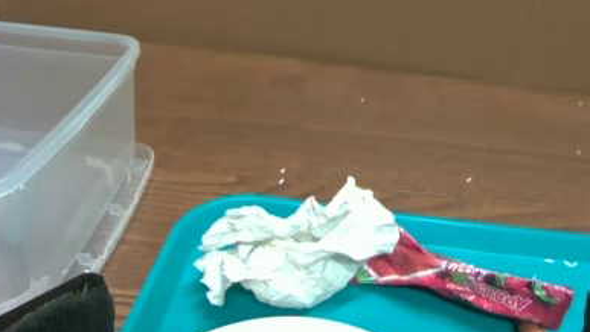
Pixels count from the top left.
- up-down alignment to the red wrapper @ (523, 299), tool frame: Down 14.2 centimeters
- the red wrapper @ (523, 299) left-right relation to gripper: Right
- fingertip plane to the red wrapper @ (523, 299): 14.1 centimeters
